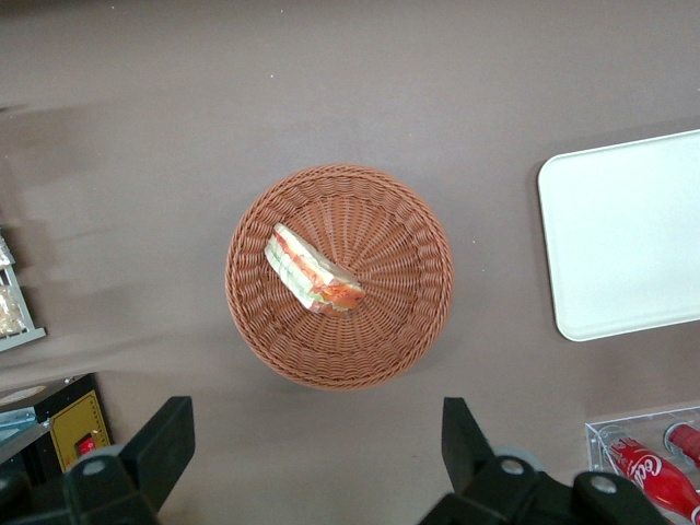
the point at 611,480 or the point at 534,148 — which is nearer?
the point at 611,480

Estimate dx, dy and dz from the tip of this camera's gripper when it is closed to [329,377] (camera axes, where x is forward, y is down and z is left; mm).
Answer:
(404, 94, 19)

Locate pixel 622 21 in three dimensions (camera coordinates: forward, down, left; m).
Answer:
(0.570, -0.333, -0.364)

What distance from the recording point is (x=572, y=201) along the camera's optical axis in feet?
1.939

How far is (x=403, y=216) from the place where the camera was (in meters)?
0.566

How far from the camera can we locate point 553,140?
1.920ft

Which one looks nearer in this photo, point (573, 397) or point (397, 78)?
point (397, 78)

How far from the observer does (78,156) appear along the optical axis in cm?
58.2

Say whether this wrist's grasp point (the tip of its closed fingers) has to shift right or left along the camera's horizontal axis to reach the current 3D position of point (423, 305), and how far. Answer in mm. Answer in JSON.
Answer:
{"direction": "right", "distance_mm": 108}

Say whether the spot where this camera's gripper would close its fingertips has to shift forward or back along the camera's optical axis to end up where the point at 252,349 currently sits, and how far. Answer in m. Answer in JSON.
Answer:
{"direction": "forward", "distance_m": 0.391}

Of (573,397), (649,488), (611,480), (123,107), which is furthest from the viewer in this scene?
(573,397)

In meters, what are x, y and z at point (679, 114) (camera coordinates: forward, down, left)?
(0.583, -0.212, -0.451)

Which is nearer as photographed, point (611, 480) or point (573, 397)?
point (611, 480)

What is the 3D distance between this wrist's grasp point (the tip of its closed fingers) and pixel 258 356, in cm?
41.2

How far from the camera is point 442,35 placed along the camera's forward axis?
570 mm

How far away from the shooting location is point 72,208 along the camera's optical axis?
589 mm

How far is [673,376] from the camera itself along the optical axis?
0.621 metres

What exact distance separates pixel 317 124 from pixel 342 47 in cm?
10.7

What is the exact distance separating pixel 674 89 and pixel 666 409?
458 mm

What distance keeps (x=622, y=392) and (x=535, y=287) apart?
8.22 inches

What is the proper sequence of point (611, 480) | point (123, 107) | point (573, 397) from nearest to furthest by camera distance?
point (611, 480), point (123, 107), point (573, 397)

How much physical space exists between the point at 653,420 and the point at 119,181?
84.4 centimetres

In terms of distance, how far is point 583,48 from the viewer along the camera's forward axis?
1.881ft

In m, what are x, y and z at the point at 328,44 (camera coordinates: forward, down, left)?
(0.570, -0.302, 0.033)

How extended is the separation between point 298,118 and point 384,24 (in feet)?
0.560

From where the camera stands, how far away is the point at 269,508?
2.087 ft

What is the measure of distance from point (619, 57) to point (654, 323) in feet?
1.232
